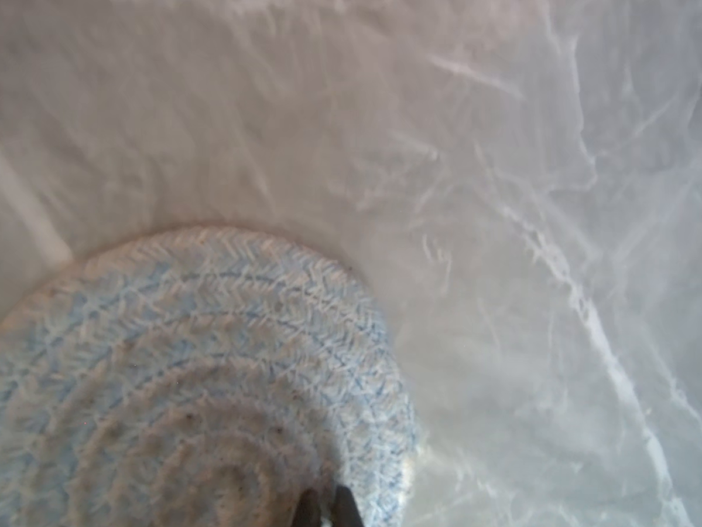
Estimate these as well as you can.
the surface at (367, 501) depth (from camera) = 10.0 cm.
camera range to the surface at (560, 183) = 11.6 cm.
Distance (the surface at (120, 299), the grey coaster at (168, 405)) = 2.3 cm.
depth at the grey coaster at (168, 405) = 8.0 cm.
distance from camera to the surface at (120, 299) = 7.6 cm.
